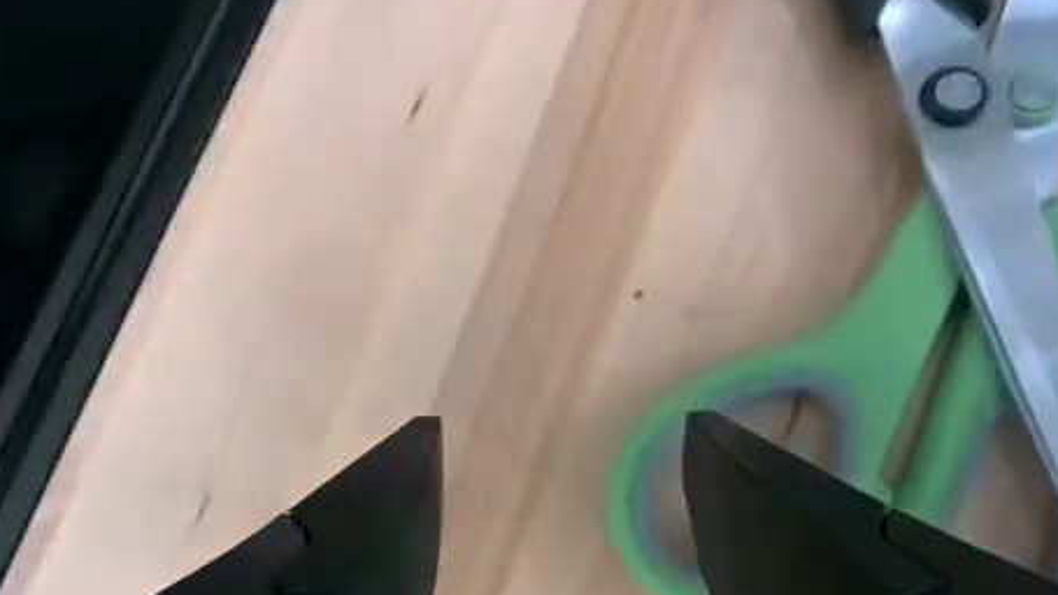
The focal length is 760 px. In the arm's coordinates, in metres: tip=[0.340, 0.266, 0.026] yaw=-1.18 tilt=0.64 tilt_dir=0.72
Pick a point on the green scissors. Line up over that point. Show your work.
Green scissors: pixel (861, 363)
Spot straight below the gripper: (603, 466)
Offset right in the picture ≈ 0.044 m
Offset up in the picture ≈ 0.017 m
Picture right, in the arm's axes = (cos(yaw), sin(yaw)) = (cos(-1.18), sin(-1.18)) = (0.381, -0.925)
Picture up, in the arm's axes = (-sin(yaw), cos(yaw)) = (0.925, 0.381)
Move = offset right * picture right + offset up * picture up = 0.044 * (0.381, -0.925) + 0.017 * (0.925, 0.381) = (0.032, -0.034) m
Goal = tip + move = (0.340, 0.266) + (0.032, -0.034) = (0.372, 0.232) m
Length of the move = sqrt(0.032^2 + (-0.034)^2) = 0.047 m
Lined up before the move (within 0.02 m)? 0.047 >= 0.02, so no
